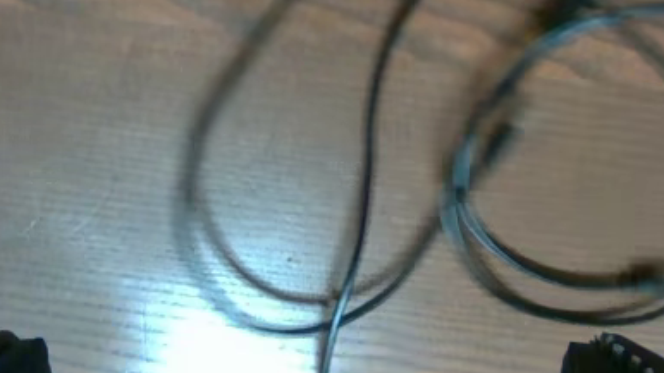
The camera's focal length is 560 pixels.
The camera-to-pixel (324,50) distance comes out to 10.3 in.
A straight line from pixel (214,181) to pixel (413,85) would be 4.2 in long.
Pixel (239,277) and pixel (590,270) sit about 7.4 in from each other.
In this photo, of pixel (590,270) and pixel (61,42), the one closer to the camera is pixel (61,42).
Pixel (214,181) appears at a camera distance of 10.5 in.
